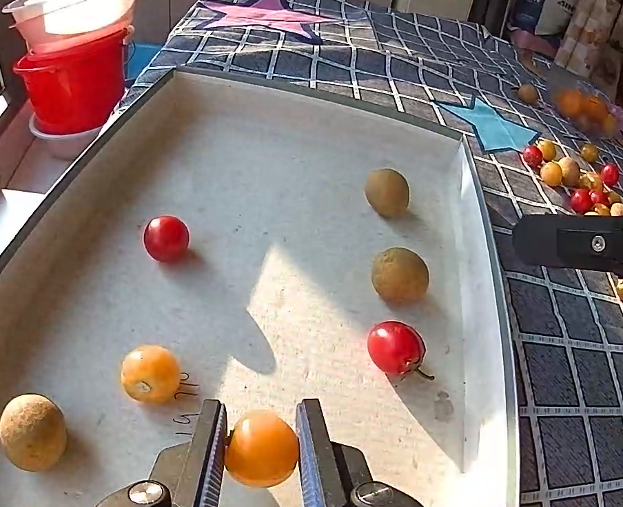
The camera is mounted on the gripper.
**Question:** Okay, the point at (x=232, y=59) versus the point at (x=208, y=365): which one's closer to the camera?
**Answer:** The point at (x=208, y=365).

**Question:** How far from the point at (x=153, y=179) is the point at (x=208, y=365)?
**Answer:** ~0.125 metres.

**Question:** How far away from the viewer does the point at (x=446, y=182) sit?
**Answer:** ~0.284 metres.

**Question:** What's the distance to the point at (x=437, y=450) from the camera position?
**Answer:** ~0.154 metres.

**Question:** Camera distance of the point at (x=153, y=179)?
**Answer:** ~0.232 metres.

**Question:** Say whether the point at (x=443, y=385) sits closer to the lens than the point at (x=415, y=132) does. (Y/N)
**Answer:** Y.

**Question:** What's the length of the vector from the point at (x=437, y=450) to the point at (x=446, y=182)?
**Answer:** ~0.187 metres.

